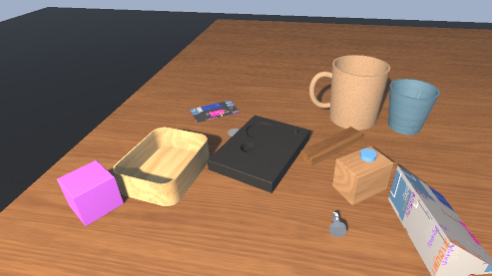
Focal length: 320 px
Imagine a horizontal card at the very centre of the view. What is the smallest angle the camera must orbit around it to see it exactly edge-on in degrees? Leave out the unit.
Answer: 35
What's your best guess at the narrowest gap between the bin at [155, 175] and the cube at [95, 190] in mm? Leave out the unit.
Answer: 7
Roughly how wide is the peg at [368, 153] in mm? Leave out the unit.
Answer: 21
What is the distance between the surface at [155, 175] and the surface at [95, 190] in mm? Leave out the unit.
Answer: 94
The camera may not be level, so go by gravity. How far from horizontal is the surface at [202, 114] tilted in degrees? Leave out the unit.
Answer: 0
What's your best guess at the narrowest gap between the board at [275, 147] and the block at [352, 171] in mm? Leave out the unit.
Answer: 69
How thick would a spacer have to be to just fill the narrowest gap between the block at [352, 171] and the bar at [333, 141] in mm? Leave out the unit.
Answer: 49
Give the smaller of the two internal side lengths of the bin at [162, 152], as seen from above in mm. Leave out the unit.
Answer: 90
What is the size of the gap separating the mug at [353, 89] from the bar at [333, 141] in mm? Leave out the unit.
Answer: 11
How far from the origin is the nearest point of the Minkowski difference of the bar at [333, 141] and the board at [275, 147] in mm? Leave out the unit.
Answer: 5
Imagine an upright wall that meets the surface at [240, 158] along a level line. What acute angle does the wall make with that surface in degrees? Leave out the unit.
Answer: 90
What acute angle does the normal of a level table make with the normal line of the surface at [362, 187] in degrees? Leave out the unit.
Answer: 90
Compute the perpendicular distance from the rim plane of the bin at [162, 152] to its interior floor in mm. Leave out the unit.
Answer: 37
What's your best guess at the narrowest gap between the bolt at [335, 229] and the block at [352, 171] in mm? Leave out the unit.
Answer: 33
